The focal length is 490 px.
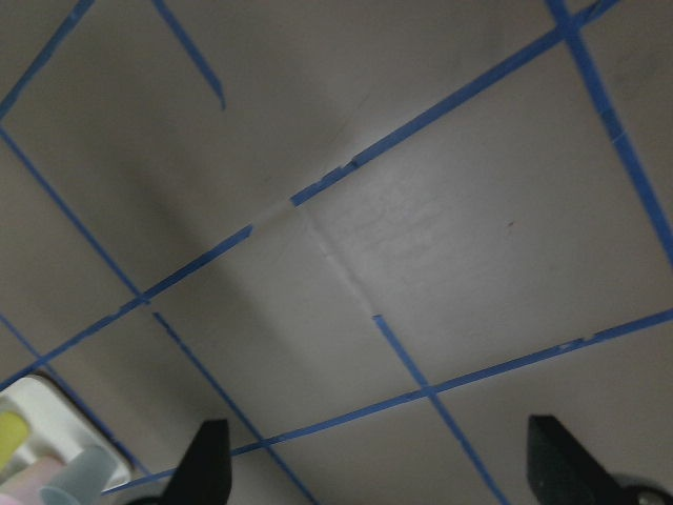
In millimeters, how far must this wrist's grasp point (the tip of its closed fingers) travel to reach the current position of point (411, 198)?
279

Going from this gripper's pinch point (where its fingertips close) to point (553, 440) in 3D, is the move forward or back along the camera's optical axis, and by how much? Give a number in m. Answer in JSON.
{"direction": "back", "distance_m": 0.032}

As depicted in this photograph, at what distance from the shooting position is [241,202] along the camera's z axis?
18.32 inches

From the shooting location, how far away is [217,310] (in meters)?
0.541

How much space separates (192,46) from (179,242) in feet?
0.645

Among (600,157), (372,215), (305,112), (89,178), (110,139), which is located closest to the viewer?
(600,157)

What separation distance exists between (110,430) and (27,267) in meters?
0.274

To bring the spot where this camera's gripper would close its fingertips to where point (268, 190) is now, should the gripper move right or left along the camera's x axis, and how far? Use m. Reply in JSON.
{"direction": "left", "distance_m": 0.076}

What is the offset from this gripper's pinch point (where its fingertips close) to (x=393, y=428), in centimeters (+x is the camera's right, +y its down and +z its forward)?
(5.0, 14.0, 38.9)

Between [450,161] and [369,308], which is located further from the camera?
[369,308]

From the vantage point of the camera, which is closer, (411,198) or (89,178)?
(411,198)

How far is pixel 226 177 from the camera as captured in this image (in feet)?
1.498

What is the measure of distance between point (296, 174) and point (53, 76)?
25.2cm

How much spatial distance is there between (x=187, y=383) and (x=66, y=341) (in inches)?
7.10

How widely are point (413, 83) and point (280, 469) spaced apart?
1.688 ft

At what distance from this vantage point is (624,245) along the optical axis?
382 mm

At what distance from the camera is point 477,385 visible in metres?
0.487

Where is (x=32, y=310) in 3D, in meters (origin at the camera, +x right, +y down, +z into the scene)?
(-0.402, 0.076, 0.639)

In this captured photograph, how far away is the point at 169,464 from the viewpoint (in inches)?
28.03

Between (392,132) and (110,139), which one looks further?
(110,139)

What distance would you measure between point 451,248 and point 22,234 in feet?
1.620

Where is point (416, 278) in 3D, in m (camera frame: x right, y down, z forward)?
(0.072, 0.024, 0.450)

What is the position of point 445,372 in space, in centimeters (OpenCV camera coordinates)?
(10.7, 12.1, 49.2)

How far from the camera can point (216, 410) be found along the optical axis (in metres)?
0.624

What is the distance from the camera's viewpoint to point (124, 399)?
669mm

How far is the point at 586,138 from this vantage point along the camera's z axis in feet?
1.160

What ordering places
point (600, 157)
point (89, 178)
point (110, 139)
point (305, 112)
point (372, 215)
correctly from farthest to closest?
1. point (89, 178)
2. point (110, 139)
3. point (372, 215)
4. point (305, 112)
5. point (600, 157)
